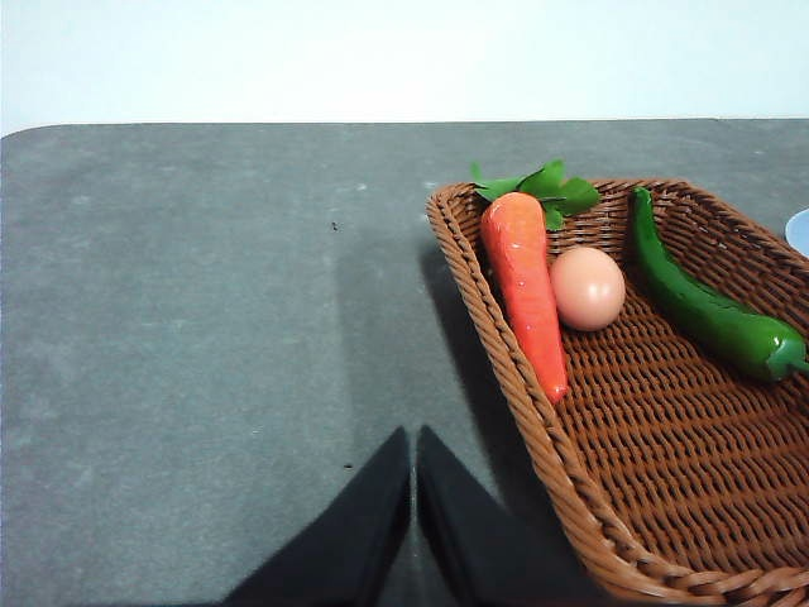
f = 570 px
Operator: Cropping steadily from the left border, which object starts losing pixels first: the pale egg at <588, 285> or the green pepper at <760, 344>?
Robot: the pale egg
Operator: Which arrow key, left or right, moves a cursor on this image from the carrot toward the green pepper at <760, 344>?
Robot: right
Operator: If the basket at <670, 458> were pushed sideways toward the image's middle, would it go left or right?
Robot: left
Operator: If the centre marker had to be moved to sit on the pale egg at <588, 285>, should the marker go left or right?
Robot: right
